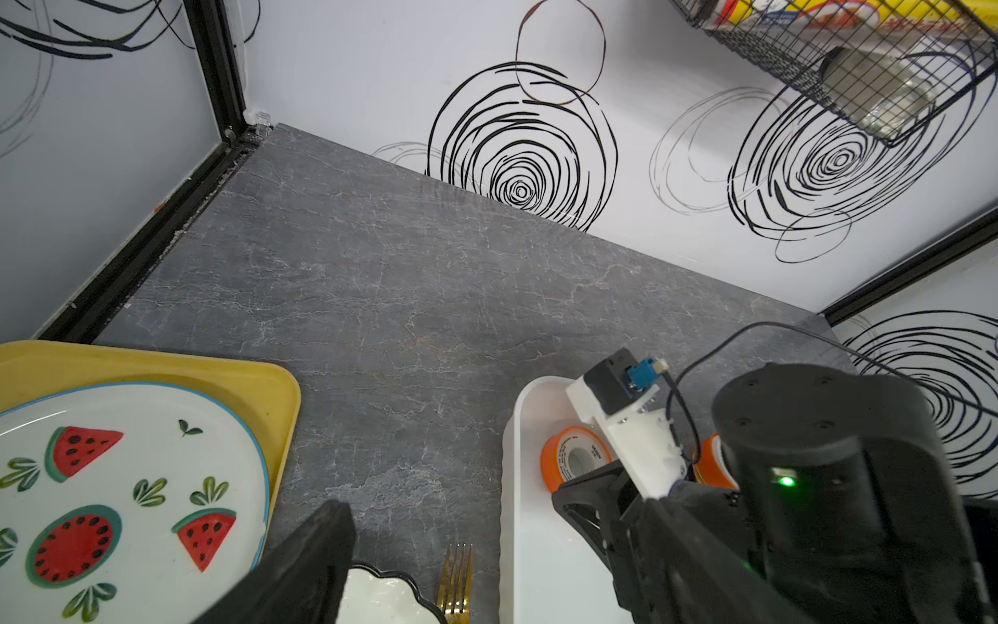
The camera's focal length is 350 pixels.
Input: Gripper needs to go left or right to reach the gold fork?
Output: left
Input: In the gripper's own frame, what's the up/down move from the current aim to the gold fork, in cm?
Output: 22 down
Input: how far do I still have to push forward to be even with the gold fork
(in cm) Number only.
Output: 10
